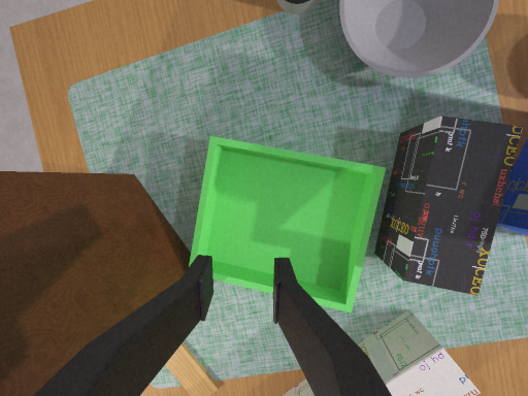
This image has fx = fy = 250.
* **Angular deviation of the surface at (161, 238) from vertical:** 0 degrees
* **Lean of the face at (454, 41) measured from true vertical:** 47 degrees
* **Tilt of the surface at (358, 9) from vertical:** 48 degrees
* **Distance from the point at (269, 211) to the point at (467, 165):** 6.6 inches
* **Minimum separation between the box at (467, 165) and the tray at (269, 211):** 0.7 inches
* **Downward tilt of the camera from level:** 82 degrees
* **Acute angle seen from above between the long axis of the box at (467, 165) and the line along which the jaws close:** 82 degrees
